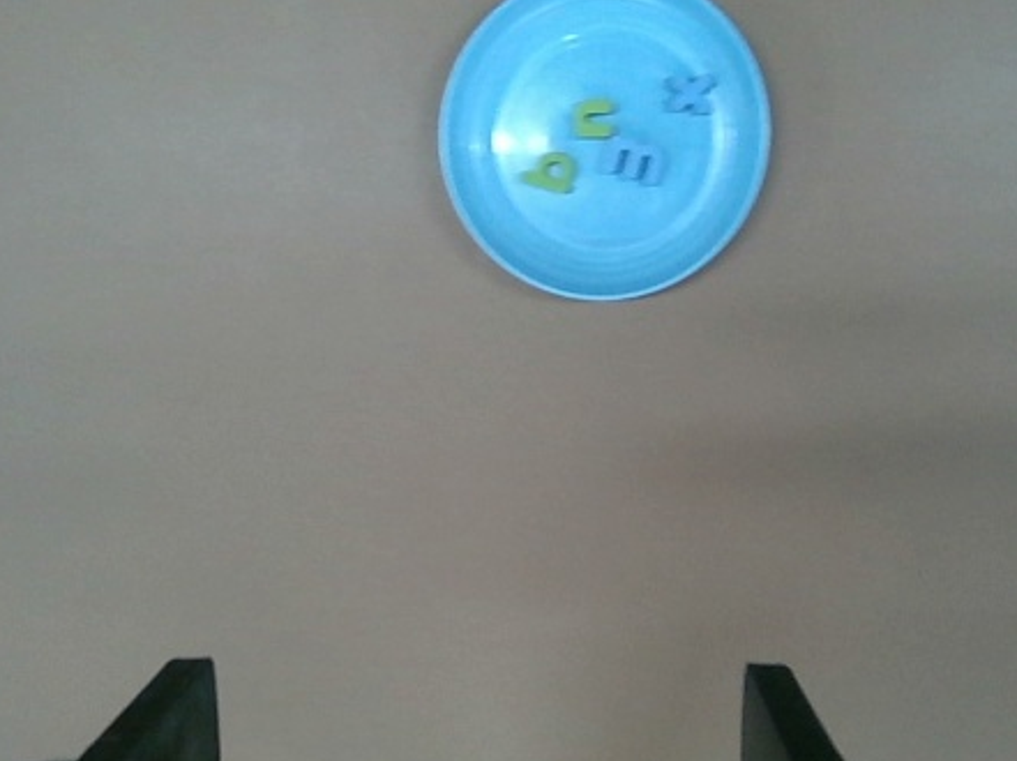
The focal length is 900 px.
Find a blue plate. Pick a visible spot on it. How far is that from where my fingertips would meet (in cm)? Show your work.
Where the fingertips would meet: pixel (479, 714), depth ≈ 16.4 cm
Blue plate: pixel (598, 247), depth ≈ 57.4 cm
Forward = object depth − fingertip depth = 57.4 − 16.4 = 41.0 cm
Right of the fingertips ≈ 5.1 cm
Down from the fingertips ≈ -14.5 cm
Total distance = √(forward² + right² + down²) = √(41.0² + 5.1² + (-14.5)²) = 43.8 cm
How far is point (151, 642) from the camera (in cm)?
65.4
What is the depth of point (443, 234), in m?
0.586
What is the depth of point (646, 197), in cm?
56.7
